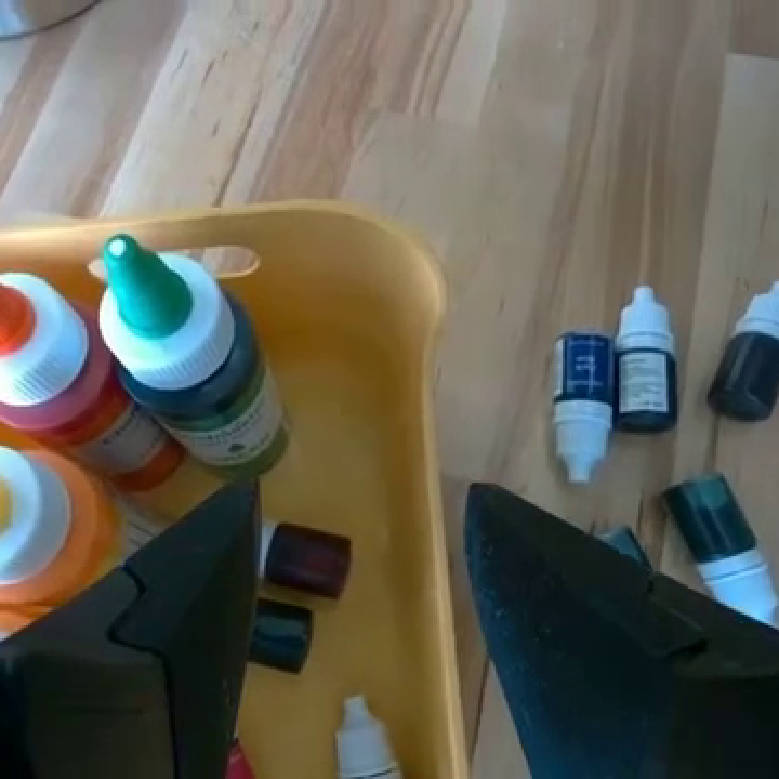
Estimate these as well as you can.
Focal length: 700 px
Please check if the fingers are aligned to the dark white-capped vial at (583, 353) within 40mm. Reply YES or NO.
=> NO
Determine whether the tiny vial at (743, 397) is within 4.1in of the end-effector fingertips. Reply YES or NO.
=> NO
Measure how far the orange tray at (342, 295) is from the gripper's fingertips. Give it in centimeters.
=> 11cm
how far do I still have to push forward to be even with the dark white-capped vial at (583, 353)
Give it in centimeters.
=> 12cm
